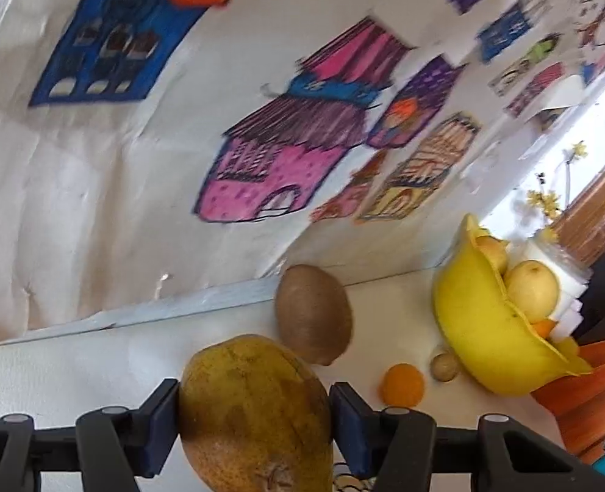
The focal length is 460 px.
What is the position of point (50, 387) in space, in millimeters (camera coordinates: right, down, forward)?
(-109, 60, 167)

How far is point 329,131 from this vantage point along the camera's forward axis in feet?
0.658

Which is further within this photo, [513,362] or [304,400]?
[513,362]

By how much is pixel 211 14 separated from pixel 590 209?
0.547 metres

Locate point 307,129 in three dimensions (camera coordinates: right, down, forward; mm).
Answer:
(3, -50, 189)

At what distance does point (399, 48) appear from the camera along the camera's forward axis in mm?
177

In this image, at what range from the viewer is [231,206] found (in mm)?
198

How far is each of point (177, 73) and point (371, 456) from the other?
121 mm

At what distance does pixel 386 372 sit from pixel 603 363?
612 millimetres

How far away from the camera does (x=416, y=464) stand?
7.7 centimetres

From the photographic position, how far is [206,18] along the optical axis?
0.378 ft

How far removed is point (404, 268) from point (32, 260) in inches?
16.62

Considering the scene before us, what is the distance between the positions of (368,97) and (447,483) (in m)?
0.280

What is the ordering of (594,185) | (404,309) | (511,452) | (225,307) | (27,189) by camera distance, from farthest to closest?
(594,185) > (404,309) > (225,307) > (27,189) > (511,452)

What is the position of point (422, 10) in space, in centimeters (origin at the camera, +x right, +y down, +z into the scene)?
(5.0, -9.5, 16.2)

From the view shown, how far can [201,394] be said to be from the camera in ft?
0.396

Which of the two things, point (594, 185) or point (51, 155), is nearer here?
point (51, 155)

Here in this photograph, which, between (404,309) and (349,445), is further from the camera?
(404,309)

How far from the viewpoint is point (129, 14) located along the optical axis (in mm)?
101

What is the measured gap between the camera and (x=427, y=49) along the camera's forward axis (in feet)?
0.616

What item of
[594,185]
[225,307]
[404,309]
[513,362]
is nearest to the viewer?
[225,307]

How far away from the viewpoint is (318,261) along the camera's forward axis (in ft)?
1.020

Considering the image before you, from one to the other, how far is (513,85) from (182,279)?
0.256 m
